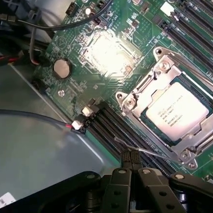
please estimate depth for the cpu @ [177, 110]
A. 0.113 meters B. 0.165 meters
B. 0.165 meters
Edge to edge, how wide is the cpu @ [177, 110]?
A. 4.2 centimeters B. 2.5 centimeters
A. 4.2 centimeters
